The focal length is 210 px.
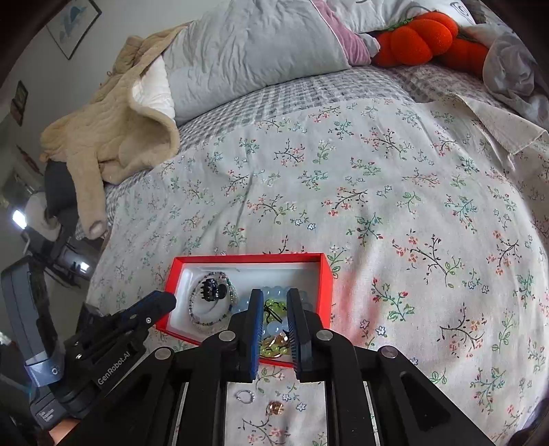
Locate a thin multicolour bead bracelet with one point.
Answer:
(202, 320)

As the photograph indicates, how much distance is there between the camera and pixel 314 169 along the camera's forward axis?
0.32m

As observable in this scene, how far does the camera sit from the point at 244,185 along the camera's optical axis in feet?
1.19

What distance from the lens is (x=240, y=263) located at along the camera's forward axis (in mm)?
211

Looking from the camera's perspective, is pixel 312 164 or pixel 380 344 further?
pixel 312 164

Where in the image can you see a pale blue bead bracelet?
[269, 293]

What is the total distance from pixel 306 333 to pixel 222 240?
0.23 meters

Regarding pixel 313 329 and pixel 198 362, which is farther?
pixel 313 329

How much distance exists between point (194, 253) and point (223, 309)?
13.2 centimetres

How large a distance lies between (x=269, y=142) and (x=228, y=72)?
1.198ft

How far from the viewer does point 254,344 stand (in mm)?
77

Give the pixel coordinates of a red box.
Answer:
(327,278)

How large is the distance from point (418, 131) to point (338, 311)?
0.30 metres

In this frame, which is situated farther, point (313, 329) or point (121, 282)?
point (121, 282)

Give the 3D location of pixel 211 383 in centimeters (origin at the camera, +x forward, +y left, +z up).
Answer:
(5.4, 2.0, -4.4)

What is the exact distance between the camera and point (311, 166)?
1.053ft

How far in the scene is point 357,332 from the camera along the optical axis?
17.4cm

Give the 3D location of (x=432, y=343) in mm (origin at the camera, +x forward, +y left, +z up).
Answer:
(136, -142, -93)

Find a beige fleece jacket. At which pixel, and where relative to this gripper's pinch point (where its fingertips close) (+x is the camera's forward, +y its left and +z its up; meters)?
(113, 126), offset (0.498, 0.720, 0.547)

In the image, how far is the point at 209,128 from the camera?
0.47 meters

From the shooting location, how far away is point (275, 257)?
188mm
